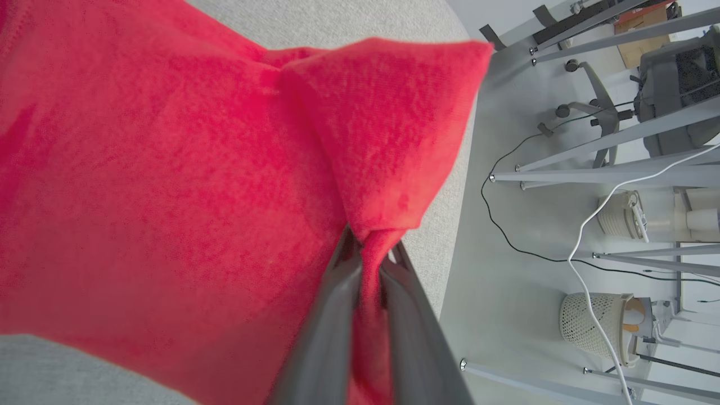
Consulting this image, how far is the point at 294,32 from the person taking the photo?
0.20 meters

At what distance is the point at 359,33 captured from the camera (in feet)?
0.76

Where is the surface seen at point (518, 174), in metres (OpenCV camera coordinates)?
(0.688, -0.117, 1.183)

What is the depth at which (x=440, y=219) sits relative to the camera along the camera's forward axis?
28.9 centimetres

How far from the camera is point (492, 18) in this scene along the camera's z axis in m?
0.46

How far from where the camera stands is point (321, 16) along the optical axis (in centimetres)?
21.0

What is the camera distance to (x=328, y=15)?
0.21 meters

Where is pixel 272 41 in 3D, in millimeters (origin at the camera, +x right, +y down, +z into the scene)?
(-58, -109, 186)

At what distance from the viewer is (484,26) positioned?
479 mm

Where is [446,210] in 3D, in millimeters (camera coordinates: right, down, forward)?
(95, 9, 297)

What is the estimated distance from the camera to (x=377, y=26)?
0.24m

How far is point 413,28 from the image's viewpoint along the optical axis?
27.3 cm
